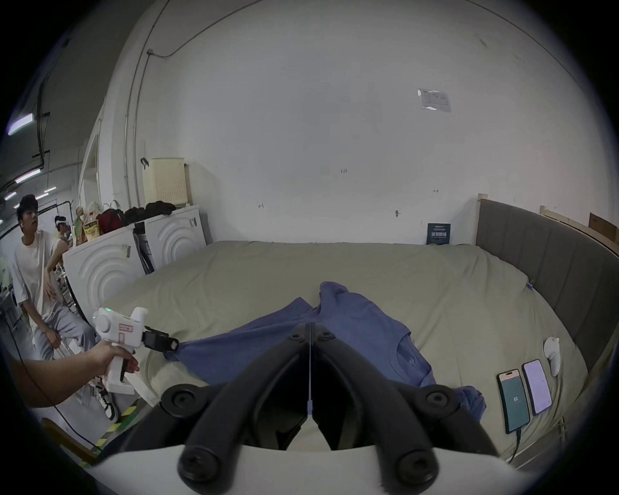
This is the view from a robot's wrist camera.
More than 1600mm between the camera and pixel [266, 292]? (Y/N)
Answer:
N
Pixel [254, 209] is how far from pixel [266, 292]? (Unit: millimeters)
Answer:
913
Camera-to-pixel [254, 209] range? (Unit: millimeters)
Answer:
1404
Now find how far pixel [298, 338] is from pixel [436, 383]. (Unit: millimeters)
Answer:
396
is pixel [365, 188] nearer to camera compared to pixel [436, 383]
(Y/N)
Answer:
N
